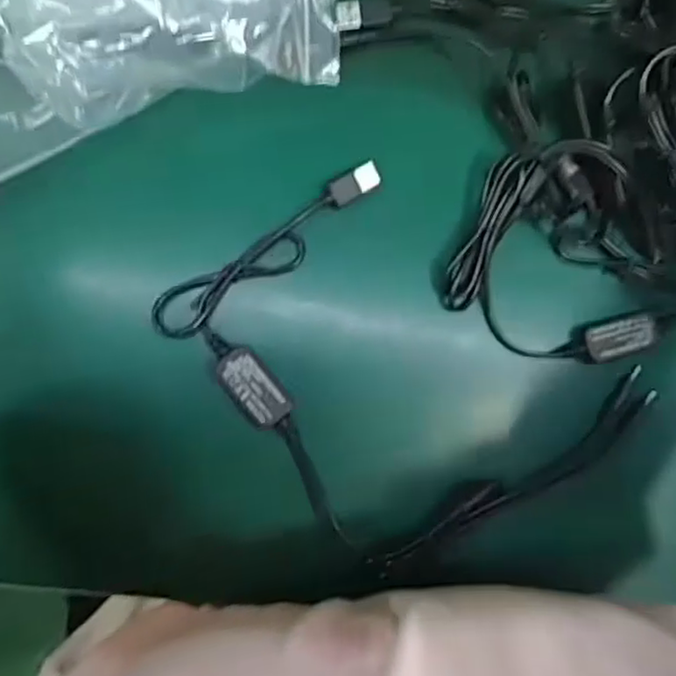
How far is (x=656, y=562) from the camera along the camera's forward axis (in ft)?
1.18

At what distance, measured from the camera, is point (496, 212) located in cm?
33.7

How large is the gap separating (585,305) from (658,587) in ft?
0.54

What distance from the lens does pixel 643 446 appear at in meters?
0.36

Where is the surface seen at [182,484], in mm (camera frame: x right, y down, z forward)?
(-83, 79, 357)

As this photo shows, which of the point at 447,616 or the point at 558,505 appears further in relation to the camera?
the point at 558,505

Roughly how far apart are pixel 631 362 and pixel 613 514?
0.09 metres

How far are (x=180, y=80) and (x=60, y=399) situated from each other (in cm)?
17.5

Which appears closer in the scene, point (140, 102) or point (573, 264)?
point (140, 102)

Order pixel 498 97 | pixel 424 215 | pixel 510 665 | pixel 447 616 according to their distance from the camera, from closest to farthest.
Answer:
1. pixel 510 665
2. pixel 447 616
3. pixel 498 97
4. pixel 424 215

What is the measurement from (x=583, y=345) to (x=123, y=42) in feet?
0.88

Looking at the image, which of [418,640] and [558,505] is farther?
[558,505]

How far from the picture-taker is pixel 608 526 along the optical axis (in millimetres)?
355

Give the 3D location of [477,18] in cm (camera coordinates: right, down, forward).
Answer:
(7.5, -16.9, 34.9)

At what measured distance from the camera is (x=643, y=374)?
35.6cm

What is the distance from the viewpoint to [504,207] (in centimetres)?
33.6

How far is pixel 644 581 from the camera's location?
35.8cm

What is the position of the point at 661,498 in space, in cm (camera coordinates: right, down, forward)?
(18.4, 9.1, 36.0)

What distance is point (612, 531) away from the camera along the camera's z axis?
0.35m

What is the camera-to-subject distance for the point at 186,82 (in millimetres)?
311

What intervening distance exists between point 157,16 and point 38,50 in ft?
0.17

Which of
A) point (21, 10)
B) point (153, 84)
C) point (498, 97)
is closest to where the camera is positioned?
point (21, 10)
